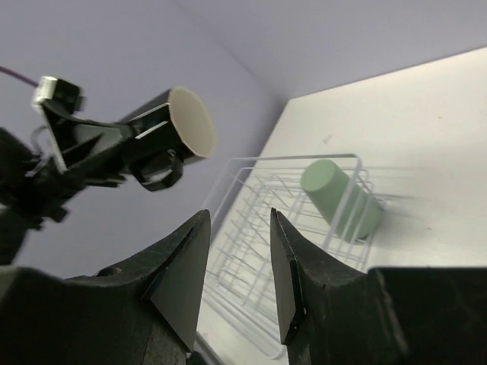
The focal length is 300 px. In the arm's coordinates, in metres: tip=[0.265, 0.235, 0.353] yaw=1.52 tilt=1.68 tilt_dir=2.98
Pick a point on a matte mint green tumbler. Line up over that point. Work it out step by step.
Matte mint green tumbler: pixel (325, 182)
Where the gripper would land: below the image
Offset right in the image ~ -0.047 m
Offset up in the image ~ 0.221 m
Image right, in the arm's axes = (cos(yaw), sin(yaw)) = (cos(1.52), sin(1.52)) = (0.051, 0.999)
Image up, in the arm's axes = (-sin(yaw), cos(yaw)) = (-0.999, 0.051)
Move = offset right * image right + offset up * image up = -0.047 * (0.051, 0.999) + 0.221 * (-0.999, 0.051) = (-0.223, -0.036) m
New position = tip + move = (0.265, 0.235) + (-0.223, -0.036) = (0.042, 0.199) m
Distance to move = sqrt((-0.223)**2 + (-0.036)**2) = 0.226 m
Lined up to begin with (within 0.02 m)? 0.226 >= 0.02, so no
